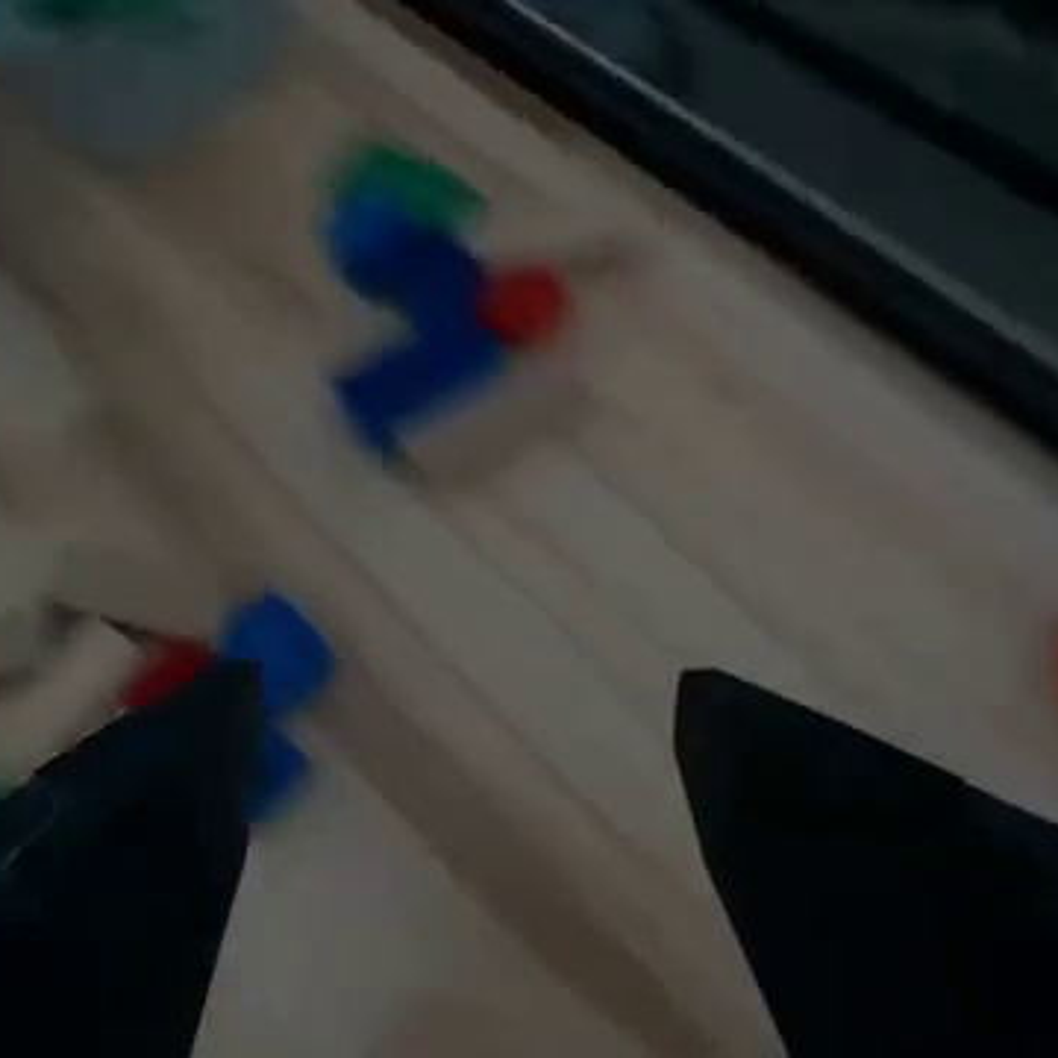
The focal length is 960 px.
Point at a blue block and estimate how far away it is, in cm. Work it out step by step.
Pixel: (268, 633)
Edges: (245, 606), (310, 697)
Size in the image = sqrt((310 - 245)^2 + (697 - 606)^2) = 112 px
Actual size: about 4.1 cm
Distance = focal length * actual size / size in the image = 960 * 4.1 / 112 = 35.1 cm
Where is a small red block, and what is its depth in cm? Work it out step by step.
Pixel: (530, 295)
Edges: (480, 305), (568, 305)
Size in the image = 568 - 480 = 88 px
Actual size: about 3.6 cm
Distance = focal length * actual size / size in the image = 960 * 3.6 / 88 = 39.3 cm
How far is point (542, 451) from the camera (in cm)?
38.8
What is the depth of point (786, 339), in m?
0.398
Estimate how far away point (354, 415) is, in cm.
37.8
